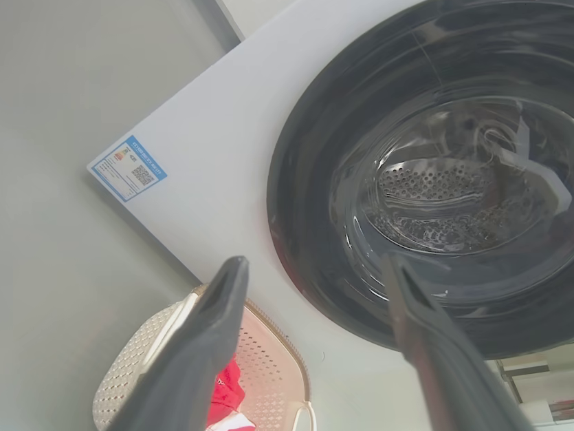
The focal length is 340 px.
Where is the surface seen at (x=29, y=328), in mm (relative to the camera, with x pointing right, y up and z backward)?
(-313, -137, -420)

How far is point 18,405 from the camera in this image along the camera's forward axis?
37.9 centimetres

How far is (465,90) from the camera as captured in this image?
1.063 ft

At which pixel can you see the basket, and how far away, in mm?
[269, 363], 587 mm

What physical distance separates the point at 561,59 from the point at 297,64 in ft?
0.81

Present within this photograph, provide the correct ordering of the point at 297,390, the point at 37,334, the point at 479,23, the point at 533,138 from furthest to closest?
the point at 297,390, the point at 37,334, the point at 533,138, the point at 479,23

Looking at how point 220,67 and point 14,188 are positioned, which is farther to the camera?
point 14,188

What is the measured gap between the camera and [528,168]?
36.5 cm

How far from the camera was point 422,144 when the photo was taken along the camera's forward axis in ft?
1.27

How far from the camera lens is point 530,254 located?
403mm

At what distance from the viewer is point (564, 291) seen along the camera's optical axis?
14.83 inches

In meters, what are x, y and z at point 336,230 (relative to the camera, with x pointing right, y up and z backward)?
(0.065, -0.021, -0.440)

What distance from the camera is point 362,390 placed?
3.284 ft

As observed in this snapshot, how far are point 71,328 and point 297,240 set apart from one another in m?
0.32

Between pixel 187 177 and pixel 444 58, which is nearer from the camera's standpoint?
pixel 444 58

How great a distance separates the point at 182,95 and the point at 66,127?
269 mm

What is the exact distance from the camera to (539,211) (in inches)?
15.19

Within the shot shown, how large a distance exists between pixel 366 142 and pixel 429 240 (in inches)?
7.04
